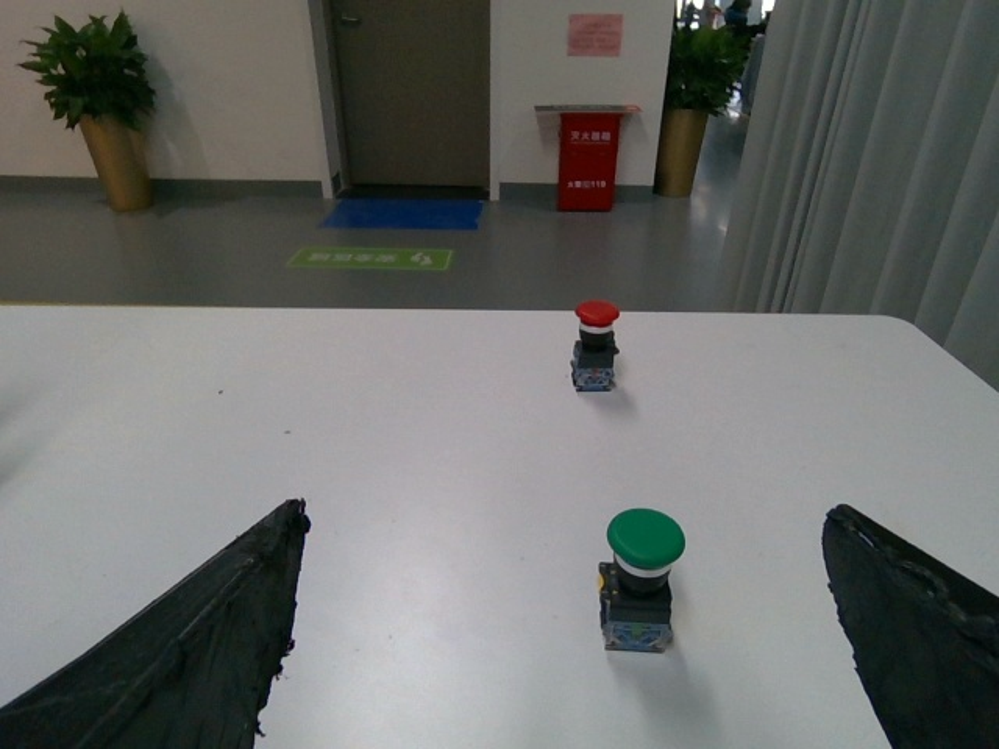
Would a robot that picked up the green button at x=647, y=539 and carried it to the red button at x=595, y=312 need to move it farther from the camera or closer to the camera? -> farther
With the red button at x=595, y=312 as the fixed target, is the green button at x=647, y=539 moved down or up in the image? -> up
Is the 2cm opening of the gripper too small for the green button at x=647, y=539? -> Yes.
